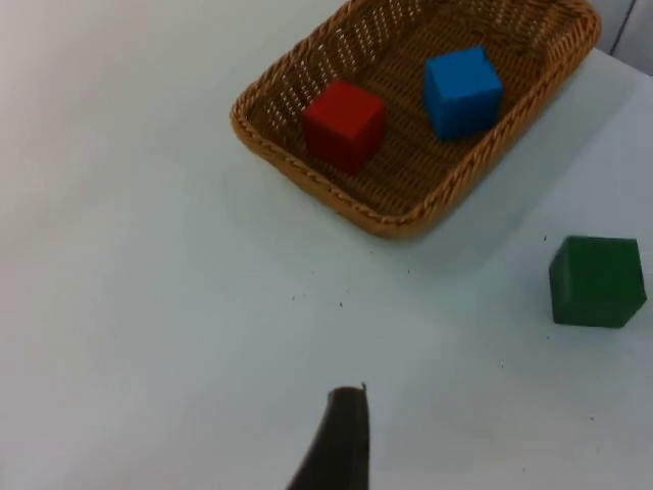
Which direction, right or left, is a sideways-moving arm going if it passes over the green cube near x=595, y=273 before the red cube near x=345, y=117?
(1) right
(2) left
(2) left
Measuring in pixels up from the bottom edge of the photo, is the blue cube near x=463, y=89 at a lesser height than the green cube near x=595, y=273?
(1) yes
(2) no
(2) no
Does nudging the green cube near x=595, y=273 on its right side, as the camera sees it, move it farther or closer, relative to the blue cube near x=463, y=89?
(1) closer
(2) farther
(1) closer
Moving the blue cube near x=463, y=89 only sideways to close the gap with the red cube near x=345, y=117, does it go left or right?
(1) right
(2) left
(2) left
